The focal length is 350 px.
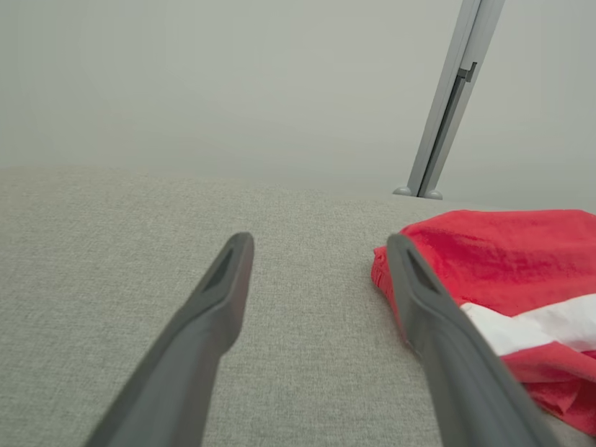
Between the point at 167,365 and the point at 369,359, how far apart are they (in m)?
0.182

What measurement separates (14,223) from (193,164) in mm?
435

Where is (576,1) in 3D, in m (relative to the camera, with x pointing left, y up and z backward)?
(-0.467, 0.376, -0.529)

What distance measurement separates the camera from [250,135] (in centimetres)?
70.1

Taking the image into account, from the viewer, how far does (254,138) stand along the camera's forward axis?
70.4 cm

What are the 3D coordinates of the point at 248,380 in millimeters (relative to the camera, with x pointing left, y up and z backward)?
(28, -91, -209)

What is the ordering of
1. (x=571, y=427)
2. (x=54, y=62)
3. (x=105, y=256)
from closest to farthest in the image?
(x=571, y=427), (x=105, y=256), (x=54, y=62)

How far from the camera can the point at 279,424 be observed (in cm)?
19.0

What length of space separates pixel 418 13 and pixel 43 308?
2.087 feet

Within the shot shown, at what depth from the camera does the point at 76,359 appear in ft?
0.705

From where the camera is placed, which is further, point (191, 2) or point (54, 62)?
point (54, 62)

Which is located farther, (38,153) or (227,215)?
(38,153)

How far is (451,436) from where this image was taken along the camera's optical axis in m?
0.060

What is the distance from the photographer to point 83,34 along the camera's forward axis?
24.50 inches

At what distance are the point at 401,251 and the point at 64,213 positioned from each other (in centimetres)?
35.0

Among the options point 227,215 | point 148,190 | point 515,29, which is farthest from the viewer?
point 515,29

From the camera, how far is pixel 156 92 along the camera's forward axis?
2.191ft

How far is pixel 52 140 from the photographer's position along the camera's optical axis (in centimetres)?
73.4

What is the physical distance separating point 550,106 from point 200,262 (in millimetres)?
705

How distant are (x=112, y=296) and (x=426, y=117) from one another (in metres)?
0.606

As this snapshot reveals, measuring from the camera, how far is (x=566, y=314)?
7.63 inches

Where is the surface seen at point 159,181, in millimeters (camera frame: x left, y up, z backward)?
(157, 49, -420)

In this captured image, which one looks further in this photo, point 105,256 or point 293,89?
point 293,89
